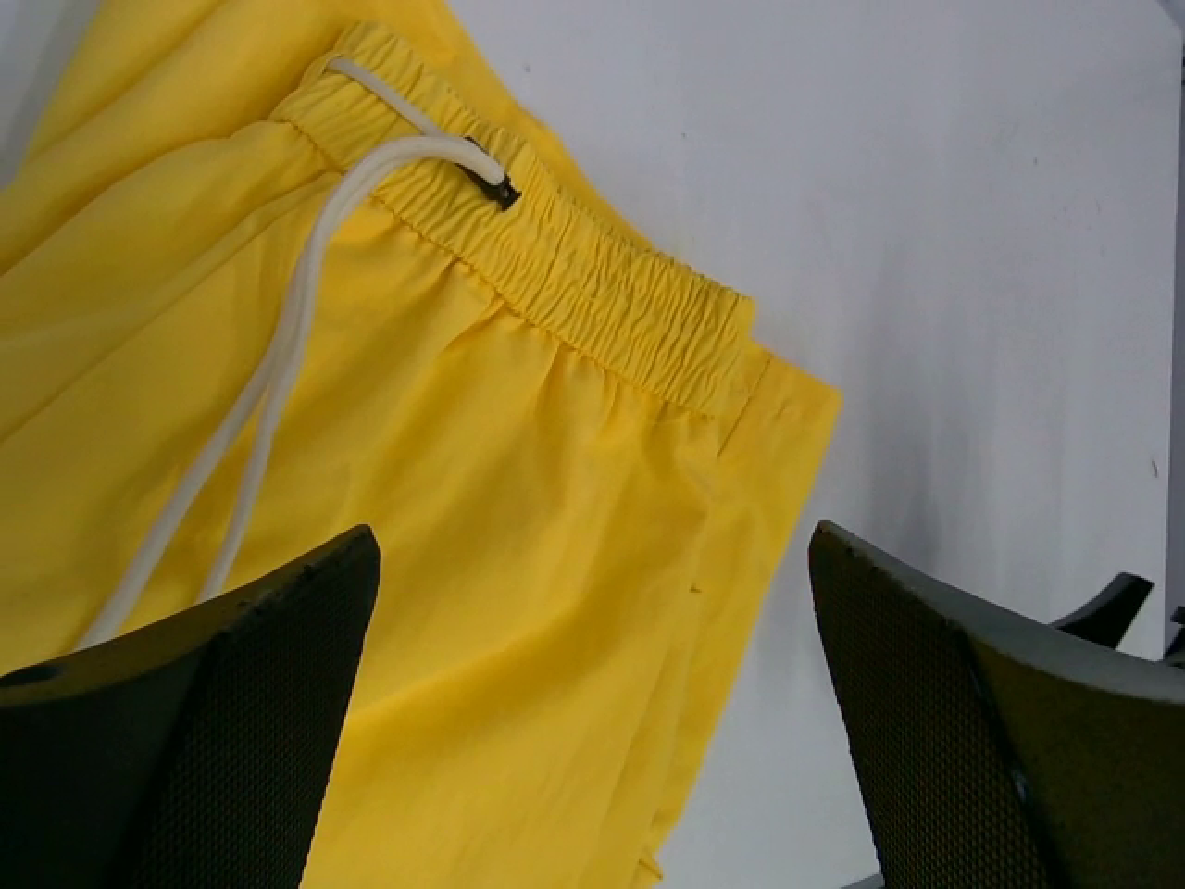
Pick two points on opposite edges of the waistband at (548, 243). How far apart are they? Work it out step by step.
Actual size ≈ 17.3 cm
Endpoints: (314, 67), (728, 379)
Size in the image = sqrt((728 - 314)^2 + (379 - 67)^2) = 518 px
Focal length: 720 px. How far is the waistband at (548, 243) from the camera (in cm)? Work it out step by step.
Depth = focal length * actual size / size in the image = 720 * 17.3 / 518 = 24.0 cm
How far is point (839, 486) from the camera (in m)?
0.384
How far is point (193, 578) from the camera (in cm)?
19.4
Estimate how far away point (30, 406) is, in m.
0.176
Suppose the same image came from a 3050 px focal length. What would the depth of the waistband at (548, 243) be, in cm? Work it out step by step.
Depth = focal length * actual size / size in the image = 3050 * 17.3 / 518 = 101.9 cm
